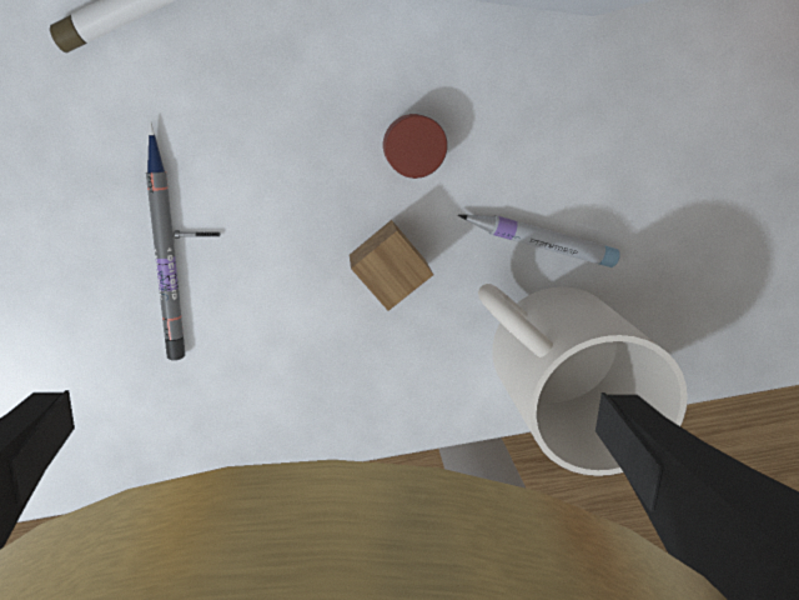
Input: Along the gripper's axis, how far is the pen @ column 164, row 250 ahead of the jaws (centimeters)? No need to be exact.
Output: The forward distance from the fingertips along the gripper's axis to the pen @ column 164, row 250 is 25 centimetres.
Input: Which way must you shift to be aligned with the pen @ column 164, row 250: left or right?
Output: To reach the pen @ column 164, row 250, the hand has to go left.
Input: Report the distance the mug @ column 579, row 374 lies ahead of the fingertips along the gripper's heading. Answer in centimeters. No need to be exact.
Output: The forward distance from the fingertips along the gripper's axis to the mug @ column 579, row 374 is 25 centimetres.
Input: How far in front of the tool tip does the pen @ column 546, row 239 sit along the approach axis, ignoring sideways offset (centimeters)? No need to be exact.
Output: The approach depth from the fingertips to the pen @ column 546, row 239 is about 25 centimetres.
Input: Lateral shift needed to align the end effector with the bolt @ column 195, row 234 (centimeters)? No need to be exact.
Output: The lateral move that lines the hand up with the bolt @ column 195, row 234 is 8 centimetres left.
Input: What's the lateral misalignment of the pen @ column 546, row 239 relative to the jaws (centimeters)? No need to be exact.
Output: To line the gripper up with the pen @ column 546, row 239, it needs to move 12 centimetres right.
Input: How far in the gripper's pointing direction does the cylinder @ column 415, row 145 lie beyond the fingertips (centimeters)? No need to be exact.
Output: The gripper's remaining advance to be level with the cylinder @ column 415, row 145 is 24 centimetres.
